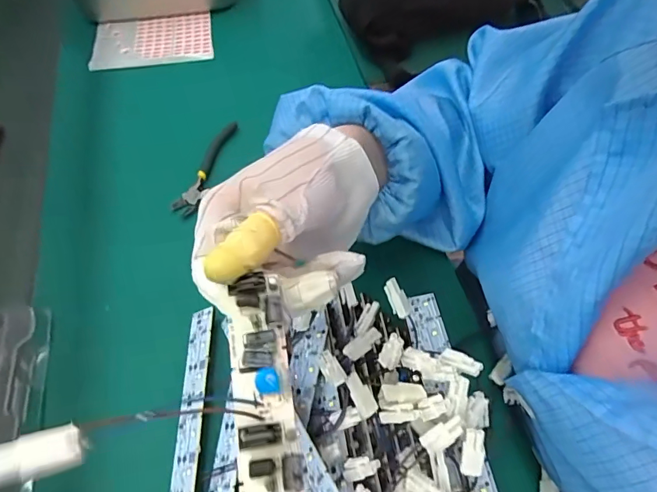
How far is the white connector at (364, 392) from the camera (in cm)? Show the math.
Edges: (350, 373), (371, 416)
Real size ≈ 2.8 cm
Apparent size = √((371 - 350)² + (416 - 373)²) = 48 px
Focal length ≈ 440 px
Depth = focal length · real size / apparent size = 440 · 2.8 / 48 = 25.7 cm
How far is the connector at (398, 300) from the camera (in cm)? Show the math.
Edges: (389, 278), (405, 319)
Real size ≈ 2.9 cm
Apparent size = √((405 - 389)² + (319 - 278)²) = 44 px
Depth = focal length · real size / apparent size = 440 · 2.9 / 44 = 29.0 cm
